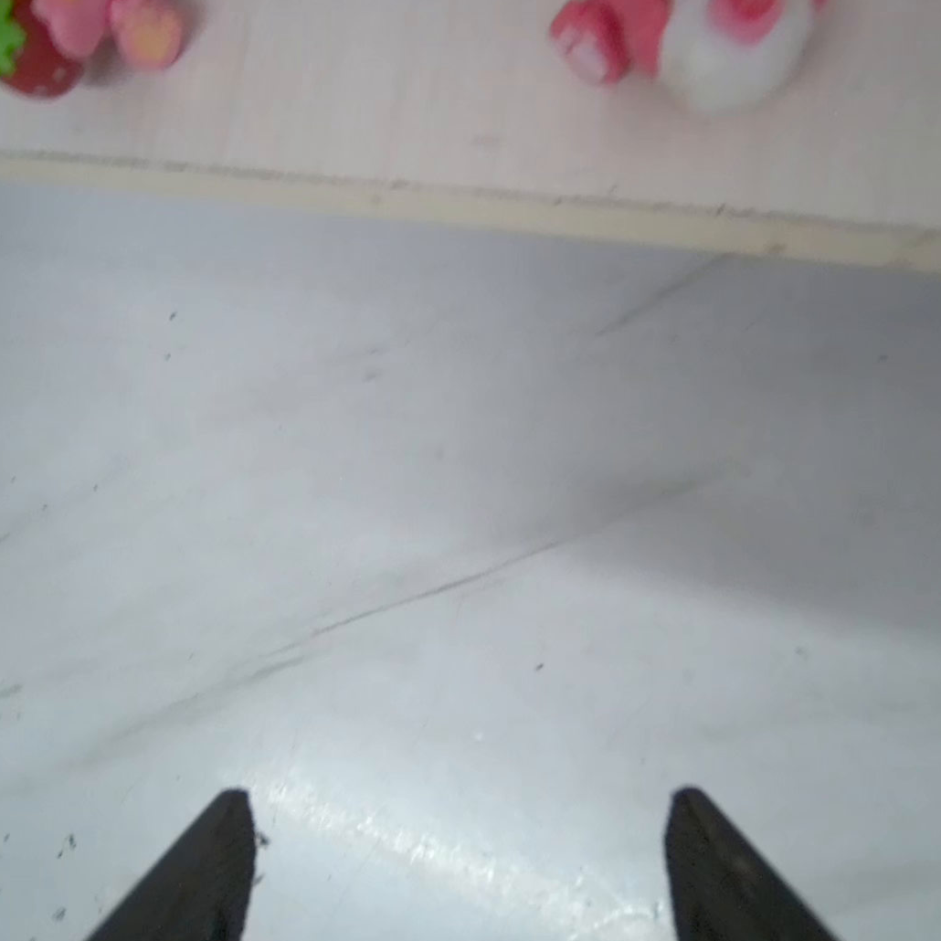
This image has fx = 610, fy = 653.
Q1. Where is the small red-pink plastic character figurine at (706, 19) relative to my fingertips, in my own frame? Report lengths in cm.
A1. right: 3.8, then up: 10.5, then forward: 5.2

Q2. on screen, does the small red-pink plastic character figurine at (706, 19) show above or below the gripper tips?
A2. above

